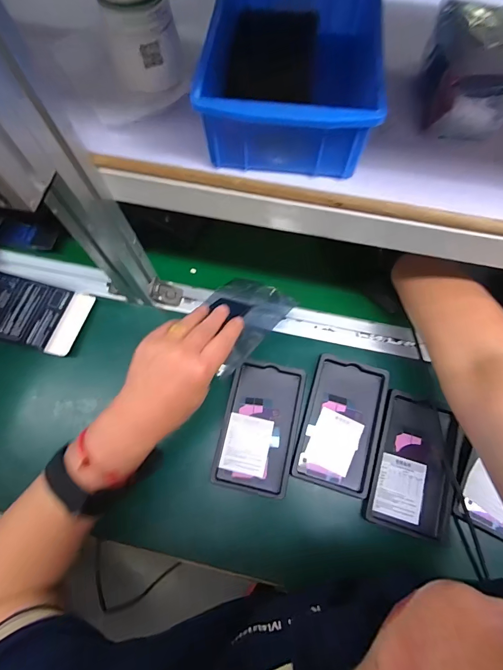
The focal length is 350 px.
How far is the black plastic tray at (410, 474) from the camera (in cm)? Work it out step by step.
Opposite edges: (431, 405), (401, 531)
Physical size ≈ 15.8 cm
Apparent size = sqrt((431 - 401)^2 + (531 - 405)^2) = 130 px
Depth = focal length * physical size / apparent size = 350 * 15.8 / 130 = 42.5 cm
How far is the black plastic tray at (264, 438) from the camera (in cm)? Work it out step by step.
Opposite edges: (275, 365), (246, 491)
Physical size ≈ 16.5 cm
Apparent size = sqrt((275 - 246)^2 + (491 - 365)^2) = 129 px
Depth = focal length * physical size / apparent size = 350 * 16.5 / 129 = 44.8 cm
